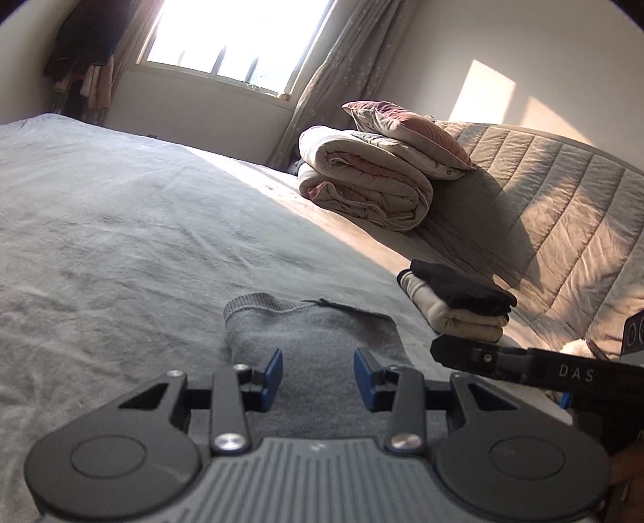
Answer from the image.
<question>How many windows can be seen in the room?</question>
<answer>There is one window.</answer>
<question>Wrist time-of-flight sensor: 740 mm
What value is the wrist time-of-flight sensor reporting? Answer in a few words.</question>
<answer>740 mm</answer>
<question>what is distance of the grey garment @ <314, 342> to the camera
(in centimetres)</question>
<answer>22</answer>
<question>The bed @ <121, 250> or pixel <347, 54>: which one is nearer the camera?</question>
<answer>bed @ <121, 250></answer>
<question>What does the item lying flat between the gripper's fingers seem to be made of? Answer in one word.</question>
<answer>Fabric</answer>
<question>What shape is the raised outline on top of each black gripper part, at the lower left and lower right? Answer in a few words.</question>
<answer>An oval</answer>
